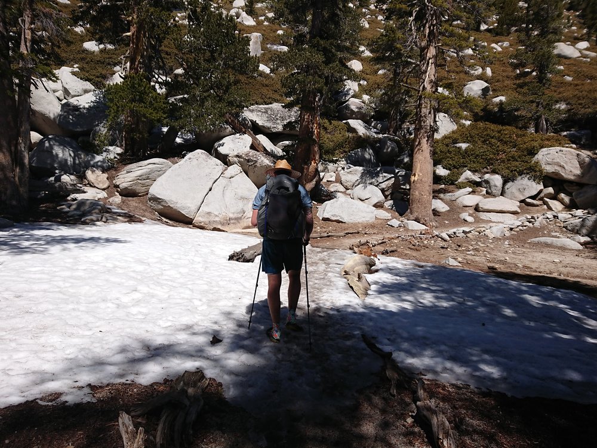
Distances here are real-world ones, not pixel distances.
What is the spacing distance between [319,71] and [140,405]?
44.1 ft

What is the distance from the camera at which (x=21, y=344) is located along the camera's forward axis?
3402 mm

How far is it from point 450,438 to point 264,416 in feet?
4.82

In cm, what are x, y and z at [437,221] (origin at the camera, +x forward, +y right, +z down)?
(1375, 602, -12)

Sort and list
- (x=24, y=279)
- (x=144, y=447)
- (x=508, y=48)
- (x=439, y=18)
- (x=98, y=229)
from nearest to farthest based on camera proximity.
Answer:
(x=144, y=447)
(x=24, y=279)
(x=98, y=229)
(x=439, y=18)
(x=508, y=48)

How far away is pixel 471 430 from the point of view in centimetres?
257

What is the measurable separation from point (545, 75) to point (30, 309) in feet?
95.7

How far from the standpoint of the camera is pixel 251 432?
253 centimetres

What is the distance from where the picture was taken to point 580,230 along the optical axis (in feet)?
35.8

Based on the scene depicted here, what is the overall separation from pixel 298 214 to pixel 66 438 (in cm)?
288

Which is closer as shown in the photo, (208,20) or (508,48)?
(208,20)

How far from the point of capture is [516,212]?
1391 cm

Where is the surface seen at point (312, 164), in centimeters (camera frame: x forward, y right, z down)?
(1498, 66, -281)

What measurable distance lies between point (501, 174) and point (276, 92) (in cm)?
1554

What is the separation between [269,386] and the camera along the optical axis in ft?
10.4

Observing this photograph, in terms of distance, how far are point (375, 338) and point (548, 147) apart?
652 inches

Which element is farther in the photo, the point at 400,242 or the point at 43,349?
the point at 400,242

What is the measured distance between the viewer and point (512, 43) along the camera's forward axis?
38094 millimetres

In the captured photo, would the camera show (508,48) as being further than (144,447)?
Yes

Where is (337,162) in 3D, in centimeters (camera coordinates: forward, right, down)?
(1866, 230, -363)

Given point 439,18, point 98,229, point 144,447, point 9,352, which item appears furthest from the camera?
point 439,18

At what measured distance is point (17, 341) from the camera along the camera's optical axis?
11.3ft

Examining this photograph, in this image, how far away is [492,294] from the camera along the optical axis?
6180 millimetres
